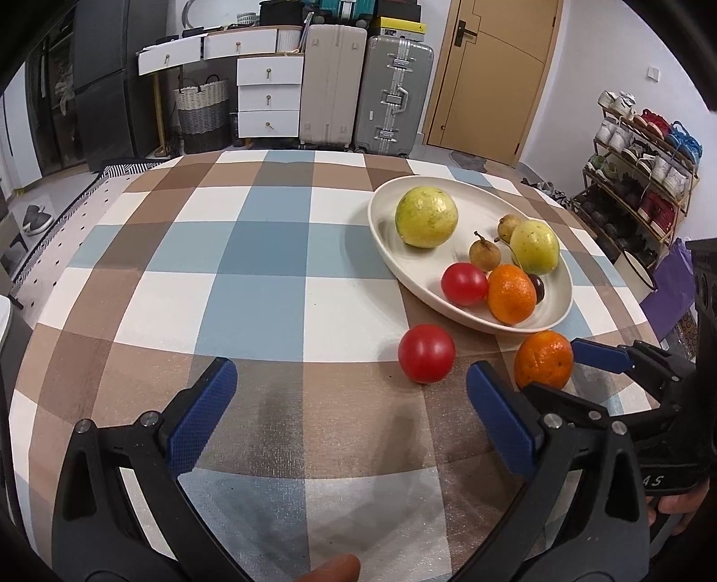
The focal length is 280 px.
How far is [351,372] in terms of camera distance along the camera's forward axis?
0.476ft

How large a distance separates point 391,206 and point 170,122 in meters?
1.894

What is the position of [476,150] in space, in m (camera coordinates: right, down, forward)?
(1.025, -1.056, 1.902)

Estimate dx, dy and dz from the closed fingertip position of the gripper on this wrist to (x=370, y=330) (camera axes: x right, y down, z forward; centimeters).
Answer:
(1.2, -0.4, 3.5)

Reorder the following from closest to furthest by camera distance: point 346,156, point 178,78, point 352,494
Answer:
1. point 352,494
2. point 346,156
3. point 178,78

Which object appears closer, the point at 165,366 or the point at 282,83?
the point at 165,366

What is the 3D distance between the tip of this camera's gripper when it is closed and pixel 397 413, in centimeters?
4.3

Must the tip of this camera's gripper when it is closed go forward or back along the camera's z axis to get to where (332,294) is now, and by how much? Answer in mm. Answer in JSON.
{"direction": "forward", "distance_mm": 50}

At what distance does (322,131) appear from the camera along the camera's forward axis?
1.341 metres

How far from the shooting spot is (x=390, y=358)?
154mm

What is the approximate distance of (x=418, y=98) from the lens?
1.184 metres

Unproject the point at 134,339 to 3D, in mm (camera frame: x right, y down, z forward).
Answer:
(-137, 38, 132)

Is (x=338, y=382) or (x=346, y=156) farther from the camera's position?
(x=346, y=156)

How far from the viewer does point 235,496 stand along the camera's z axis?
8.9 centimetres

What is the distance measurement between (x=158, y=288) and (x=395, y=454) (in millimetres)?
184

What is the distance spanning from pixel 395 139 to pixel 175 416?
1.559 m

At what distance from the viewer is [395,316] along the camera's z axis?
17.5cm

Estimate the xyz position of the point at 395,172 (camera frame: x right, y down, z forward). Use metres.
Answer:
(0.057, -0.136, 0.328)

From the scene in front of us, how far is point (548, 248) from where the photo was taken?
18.8 centimetres

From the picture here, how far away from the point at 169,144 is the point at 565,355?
1998 millimetres

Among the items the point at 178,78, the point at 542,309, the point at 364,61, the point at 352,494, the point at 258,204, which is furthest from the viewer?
the point at 178,78

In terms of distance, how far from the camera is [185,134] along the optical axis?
4.045 ft

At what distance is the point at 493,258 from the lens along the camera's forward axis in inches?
7.68

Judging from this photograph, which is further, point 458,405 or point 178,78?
point 178,78

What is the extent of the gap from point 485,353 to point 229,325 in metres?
0.165

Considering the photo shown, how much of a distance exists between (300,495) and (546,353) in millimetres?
149

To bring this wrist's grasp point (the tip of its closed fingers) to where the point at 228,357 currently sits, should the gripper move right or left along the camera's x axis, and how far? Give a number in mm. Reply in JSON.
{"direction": "left", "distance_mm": 68}
